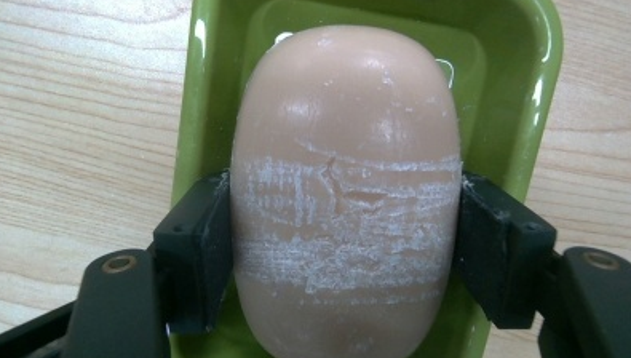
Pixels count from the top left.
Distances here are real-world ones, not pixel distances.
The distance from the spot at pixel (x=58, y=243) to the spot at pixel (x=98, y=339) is 10.5 centimeters.
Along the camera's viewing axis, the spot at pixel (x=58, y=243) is 13.0 centimeters out.
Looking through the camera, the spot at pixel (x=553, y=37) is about 8.4 centimeters away.
